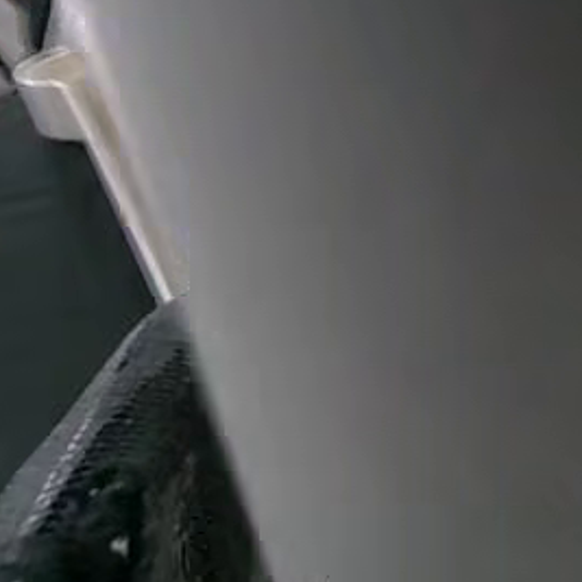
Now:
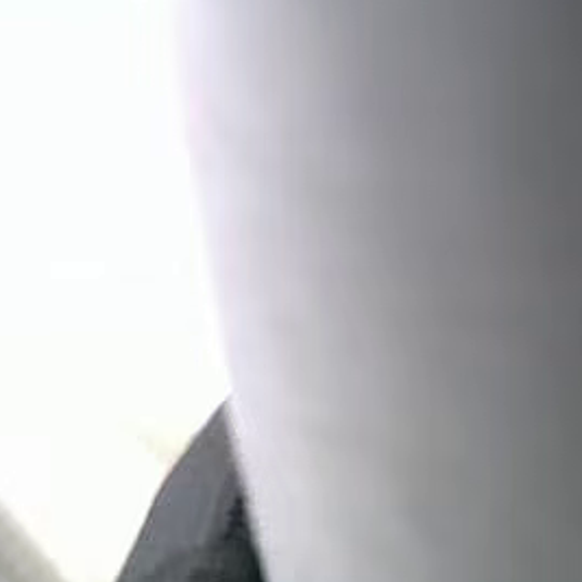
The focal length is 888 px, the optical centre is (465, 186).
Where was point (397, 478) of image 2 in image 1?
out of view
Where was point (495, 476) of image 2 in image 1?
out of view
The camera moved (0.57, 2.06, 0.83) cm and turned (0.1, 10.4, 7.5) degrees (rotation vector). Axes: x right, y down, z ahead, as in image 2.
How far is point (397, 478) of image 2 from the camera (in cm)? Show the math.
Same point in image 1: out of view, so can't triangulate
Estimated depth ~ 5.0 cm
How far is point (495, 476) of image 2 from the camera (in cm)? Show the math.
Same point in image 1: out of view, so can't triangulate
Estimated depth ~ 4.8 cm
